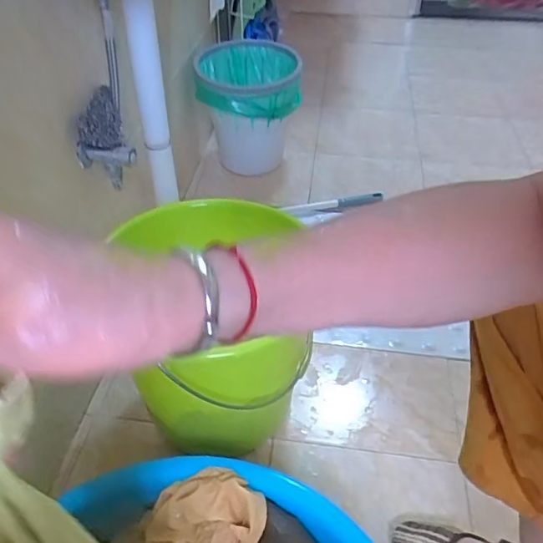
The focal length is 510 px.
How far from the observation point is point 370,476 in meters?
0.77

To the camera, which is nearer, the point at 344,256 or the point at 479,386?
the point at 344,256

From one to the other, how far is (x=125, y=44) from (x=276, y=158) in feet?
2.08

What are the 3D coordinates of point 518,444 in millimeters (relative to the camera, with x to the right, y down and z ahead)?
(224, 157, 459)

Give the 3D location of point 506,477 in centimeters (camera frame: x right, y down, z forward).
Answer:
(23.5, 20.5, 50.6)

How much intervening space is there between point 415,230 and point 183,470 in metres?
0.47

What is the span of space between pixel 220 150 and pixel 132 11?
23.24 inches

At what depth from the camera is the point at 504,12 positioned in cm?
221.2

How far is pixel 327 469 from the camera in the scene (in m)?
0.78

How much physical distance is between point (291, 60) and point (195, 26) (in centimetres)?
24.8

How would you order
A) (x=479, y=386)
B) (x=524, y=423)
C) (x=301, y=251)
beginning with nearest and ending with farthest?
(x=301, y=251) < (x=524, y=423) < (x=479, y=386)

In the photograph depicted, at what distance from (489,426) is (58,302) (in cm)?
46.5

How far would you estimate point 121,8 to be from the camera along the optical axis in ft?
2.38

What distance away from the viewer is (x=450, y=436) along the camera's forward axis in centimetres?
82.0

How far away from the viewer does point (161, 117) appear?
2.982 feet

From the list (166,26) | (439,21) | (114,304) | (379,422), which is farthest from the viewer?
(439,21)

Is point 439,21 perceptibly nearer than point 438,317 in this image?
No

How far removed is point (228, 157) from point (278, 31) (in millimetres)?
570

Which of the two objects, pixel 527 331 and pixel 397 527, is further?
pixel 397 527

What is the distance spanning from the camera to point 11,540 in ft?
0.78

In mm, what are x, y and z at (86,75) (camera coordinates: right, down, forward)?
(-279, -295, 763)

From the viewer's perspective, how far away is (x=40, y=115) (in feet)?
2.05

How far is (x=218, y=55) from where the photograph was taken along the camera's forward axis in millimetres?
1263
